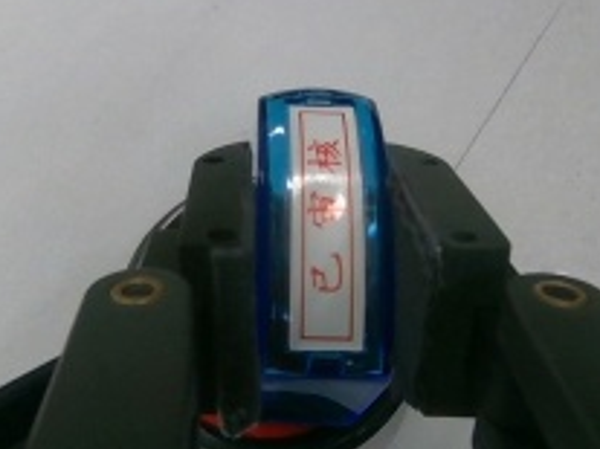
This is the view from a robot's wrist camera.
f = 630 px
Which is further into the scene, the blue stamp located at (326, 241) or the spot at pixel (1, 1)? Looks like the spot at pixel (1, 1).
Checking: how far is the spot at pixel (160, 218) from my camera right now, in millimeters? It's about 162 mm away.
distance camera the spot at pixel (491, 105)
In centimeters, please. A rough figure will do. 18 cm, roughly.
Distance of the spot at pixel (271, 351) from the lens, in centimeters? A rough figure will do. It's 9 cm away.
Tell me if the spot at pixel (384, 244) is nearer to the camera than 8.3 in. yep
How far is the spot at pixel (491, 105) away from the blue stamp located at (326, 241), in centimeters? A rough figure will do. ~10 cm
